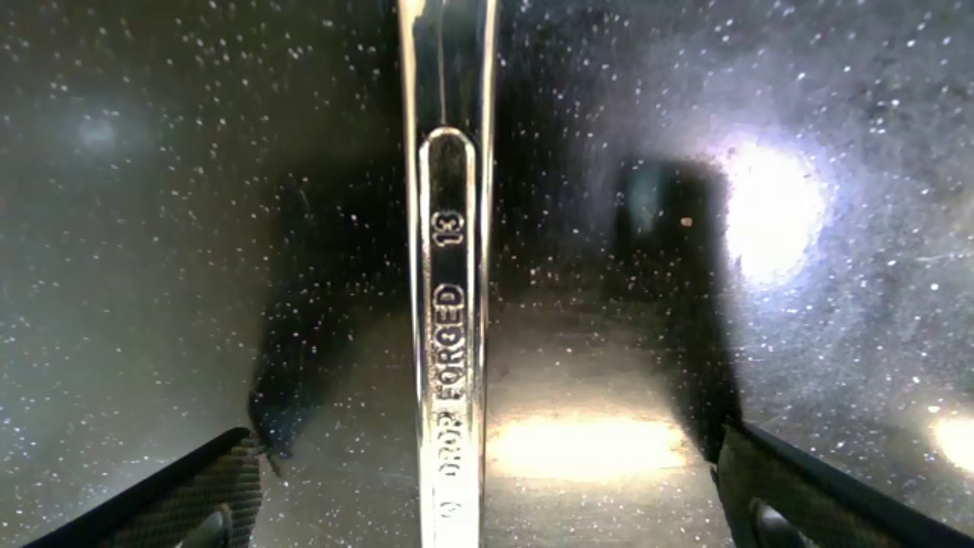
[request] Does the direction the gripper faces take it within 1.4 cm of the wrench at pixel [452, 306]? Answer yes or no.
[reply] No
